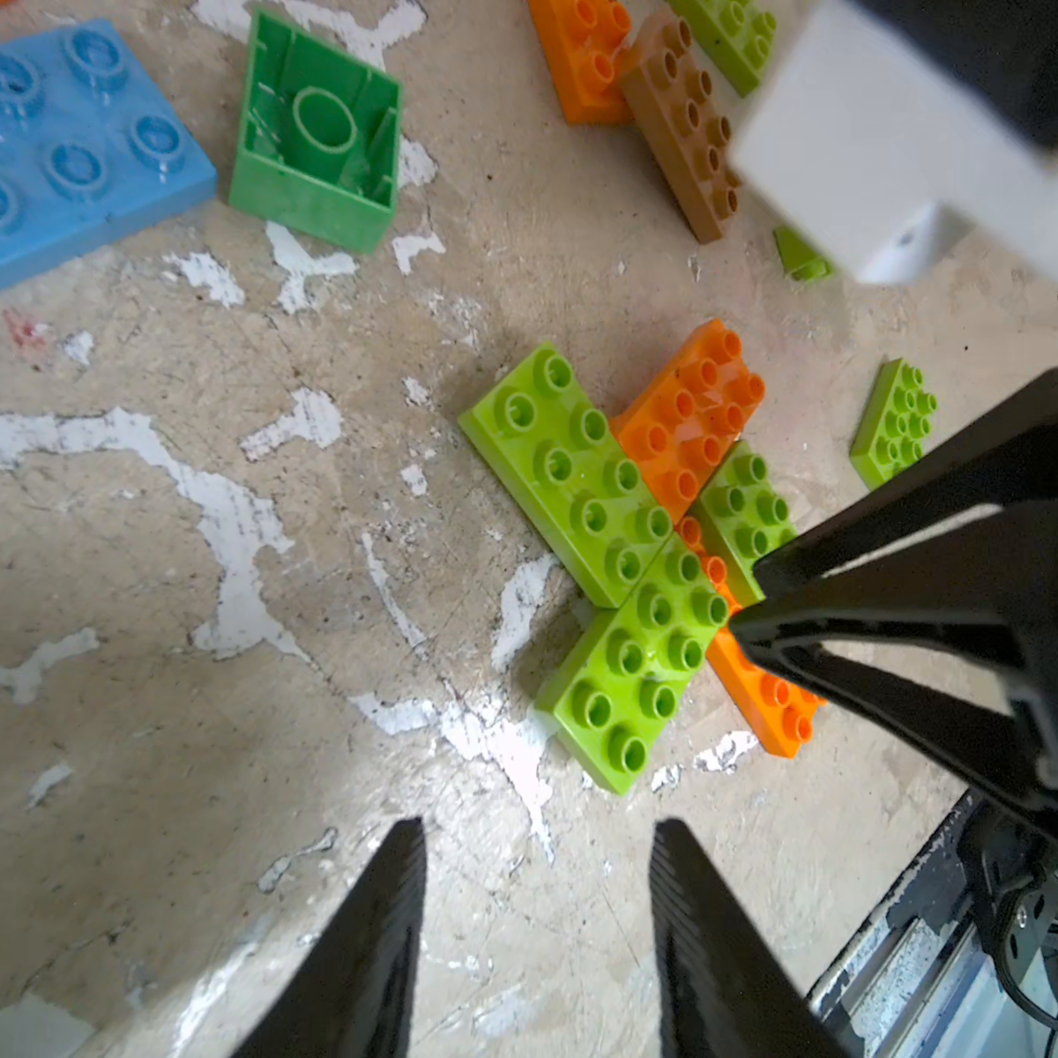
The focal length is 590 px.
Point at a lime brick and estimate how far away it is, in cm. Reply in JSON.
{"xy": [537, 428], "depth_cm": 15.1}
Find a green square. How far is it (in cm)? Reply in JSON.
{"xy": [319, 108], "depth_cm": 12.8}
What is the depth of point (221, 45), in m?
0.138
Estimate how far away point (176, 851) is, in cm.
11.7
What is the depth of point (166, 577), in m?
0.120
